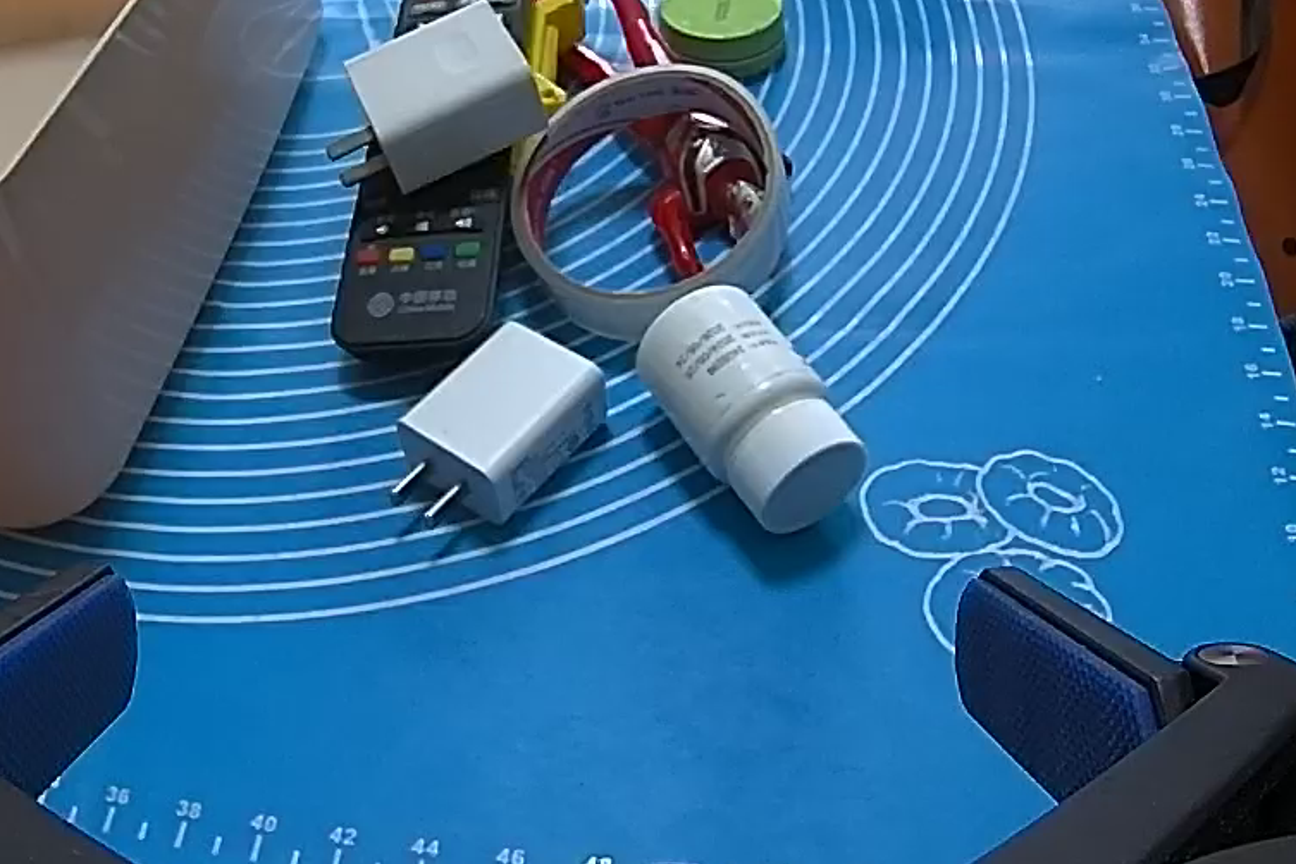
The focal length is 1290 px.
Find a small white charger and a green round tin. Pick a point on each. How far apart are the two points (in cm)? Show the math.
Small white charger: at (501, 425), depth ≈ 33.5 cm
Green round tin: at (725, 23), depth ≈ 47.1 cm
Difference in the image plane ≈ 15.5 cm
Depth difference = 47.1 − 33.5 = 13.6 cm
Straight-line distance = √(difference in the image plane² + depth difference²) = √(15.5² + 13.6²) = 20.6 cm
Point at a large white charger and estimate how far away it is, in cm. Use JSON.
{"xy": [443, 97], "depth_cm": 38.1}
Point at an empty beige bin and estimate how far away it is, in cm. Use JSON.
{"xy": [21, 38], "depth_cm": 53.8}
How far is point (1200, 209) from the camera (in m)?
0.401
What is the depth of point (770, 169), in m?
0.375
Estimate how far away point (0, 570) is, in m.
0.339
